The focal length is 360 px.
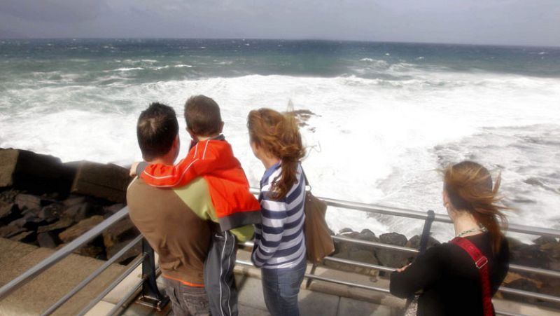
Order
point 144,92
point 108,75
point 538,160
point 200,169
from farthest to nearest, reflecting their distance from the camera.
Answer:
1. point 108,75
2. point 144,92
3. point 538,160
4. point 200,169

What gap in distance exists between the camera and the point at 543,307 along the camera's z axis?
298cm

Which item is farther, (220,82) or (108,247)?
(220,82)

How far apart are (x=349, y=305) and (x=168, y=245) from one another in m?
1.85

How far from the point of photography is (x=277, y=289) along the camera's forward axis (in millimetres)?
1976

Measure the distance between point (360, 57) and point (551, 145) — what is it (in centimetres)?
4863

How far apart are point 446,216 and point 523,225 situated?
48 cm

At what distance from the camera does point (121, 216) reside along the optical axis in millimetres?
2312

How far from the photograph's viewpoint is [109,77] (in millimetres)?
28625

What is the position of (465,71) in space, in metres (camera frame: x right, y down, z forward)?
(21.08, -9.85, 40.69)

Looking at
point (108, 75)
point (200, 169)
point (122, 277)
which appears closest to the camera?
point (200, 169)

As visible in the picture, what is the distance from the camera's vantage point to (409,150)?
12.2m

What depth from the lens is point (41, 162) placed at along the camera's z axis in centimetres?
905

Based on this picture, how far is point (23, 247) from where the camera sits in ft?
17.3

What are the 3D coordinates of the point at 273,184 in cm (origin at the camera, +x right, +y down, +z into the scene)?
(-3, 13, 169)

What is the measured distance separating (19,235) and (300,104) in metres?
14.6

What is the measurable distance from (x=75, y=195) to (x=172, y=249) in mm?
8104

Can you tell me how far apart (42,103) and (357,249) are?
18.8 metres

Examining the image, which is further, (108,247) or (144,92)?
(144,92)

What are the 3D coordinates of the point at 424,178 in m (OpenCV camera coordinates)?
(3.99, 0.56, 9.89)

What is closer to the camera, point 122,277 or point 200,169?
point 200,169

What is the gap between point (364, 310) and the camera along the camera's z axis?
115 inches

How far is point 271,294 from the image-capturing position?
2.01 m
